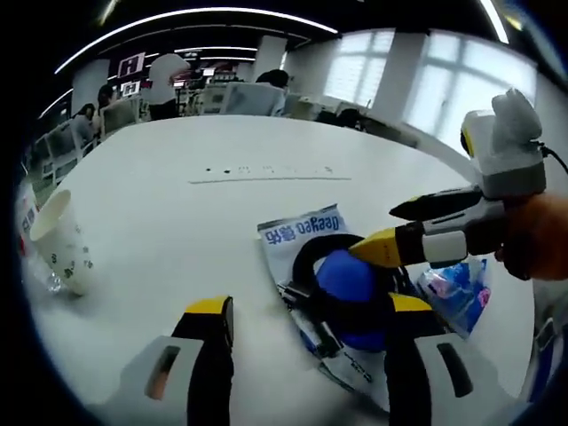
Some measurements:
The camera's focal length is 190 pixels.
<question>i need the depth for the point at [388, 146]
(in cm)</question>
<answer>81.6 cm</answer>
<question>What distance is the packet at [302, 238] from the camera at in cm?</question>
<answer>18.4 cm</answer>
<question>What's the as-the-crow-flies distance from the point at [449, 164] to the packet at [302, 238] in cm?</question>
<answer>240.8 cm</answer>
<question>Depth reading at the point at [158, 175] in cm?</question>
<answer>23.6 cm</answer>
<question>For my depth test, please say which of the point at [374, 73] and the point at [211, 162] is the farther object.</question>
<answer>the point at [374, 73]</answer>
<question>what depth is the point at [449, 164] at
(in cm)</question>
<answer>168.6 cm</answer>
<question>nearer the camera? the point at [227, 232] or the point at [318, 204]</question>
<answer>the point at [227, 232]</answer>
